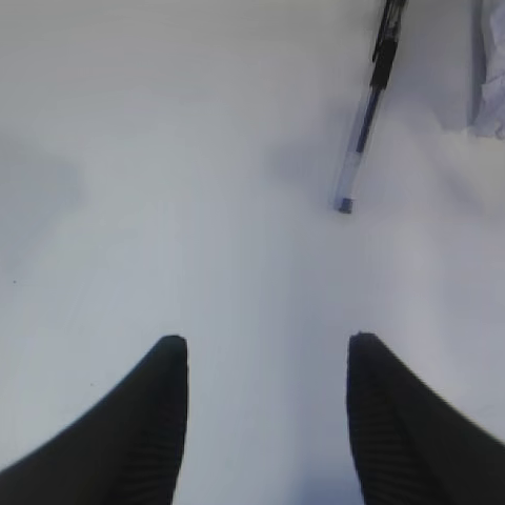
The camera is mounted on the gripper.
Follow the gripper's pointing line: does it get within 5 cm of the pen? (yes/no)
Answer:
No
From the fingertips, how far forward (along the gripper axis) is the pen, in centimeters?
Answer:
25.6 cm
